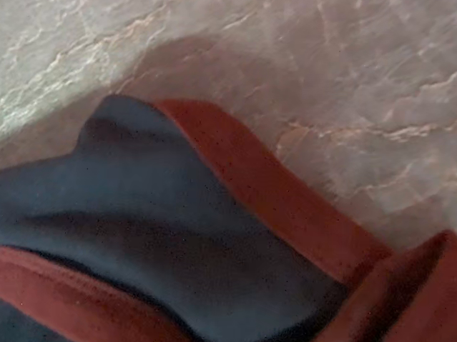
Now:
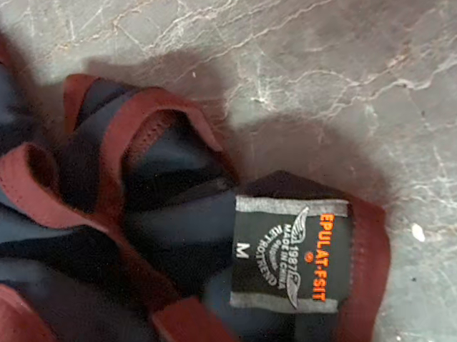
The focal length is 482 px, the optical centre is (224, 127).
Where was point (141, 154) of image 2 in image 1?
moved
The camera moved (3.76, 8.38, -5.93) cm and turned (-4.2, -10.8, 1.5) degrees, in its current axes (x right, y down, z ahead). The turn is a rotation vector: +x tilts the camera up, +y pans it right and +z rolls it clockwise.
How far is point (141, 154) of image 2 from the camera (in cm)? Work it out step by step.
Match in image 1: it moved, so can't triangulate
Depth by eye ~ 20.5 cm
